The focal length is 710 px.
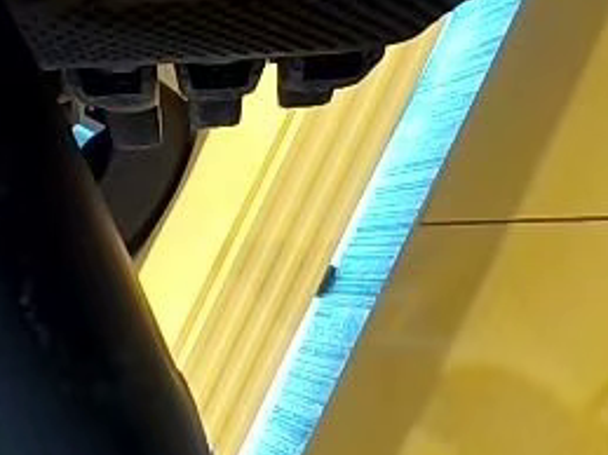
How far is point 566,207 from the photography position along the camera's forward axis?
712mm

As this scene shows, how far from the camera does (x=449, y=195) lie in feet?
2.840

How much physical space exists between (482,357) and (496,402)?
52 mm

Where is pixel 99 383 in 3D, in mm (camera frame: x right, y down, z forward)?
(-19, 14, 62)

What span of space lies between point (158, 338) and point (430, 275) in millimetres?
753

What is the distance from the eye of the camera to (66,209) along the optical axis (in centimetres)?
5.9

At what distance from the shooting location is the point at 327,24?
0.070 meters

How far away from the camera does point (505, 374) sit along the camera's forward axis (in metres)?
0.649

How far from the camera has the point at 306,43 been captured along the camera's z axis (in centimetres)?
7.4

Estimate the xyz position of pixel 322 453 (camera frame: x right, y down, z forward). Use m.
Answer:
(0.021, 0.247, 0.774)

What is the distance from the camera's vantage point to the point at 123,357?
65 mm

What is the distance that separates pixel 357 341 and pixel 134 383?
784mm

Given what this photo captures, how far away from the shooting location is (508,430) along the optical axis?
61.2 cm

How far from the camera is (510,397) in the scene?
0.630m

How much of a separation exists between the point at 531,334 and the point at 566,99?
26.8 cm

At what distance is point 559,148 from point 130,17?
2.463 feet

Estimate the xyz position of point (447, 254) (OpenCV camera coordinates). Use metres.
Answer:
(0.147, 0.031, 0.808)
